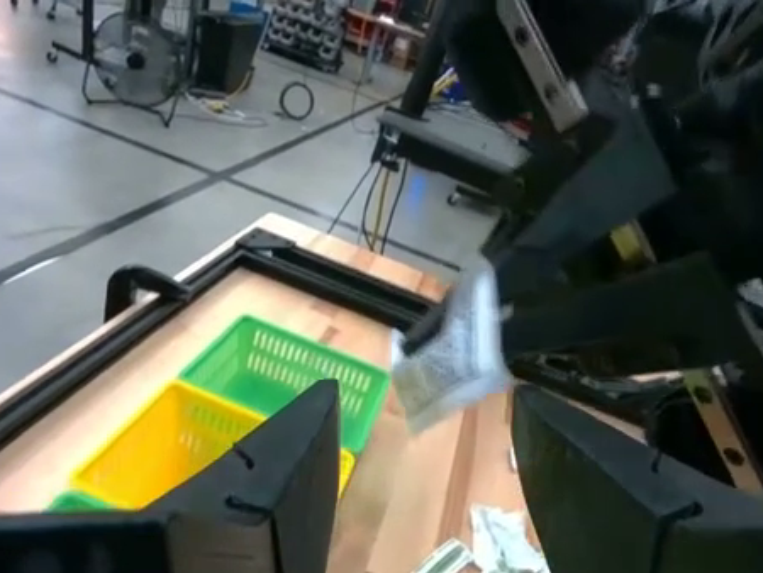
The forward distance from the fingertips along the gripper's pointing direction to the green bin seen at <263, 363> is 0.377 meters.
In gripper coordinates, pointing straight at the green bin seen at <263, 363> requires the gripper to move down.
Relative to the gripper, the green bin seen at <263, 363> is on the left.
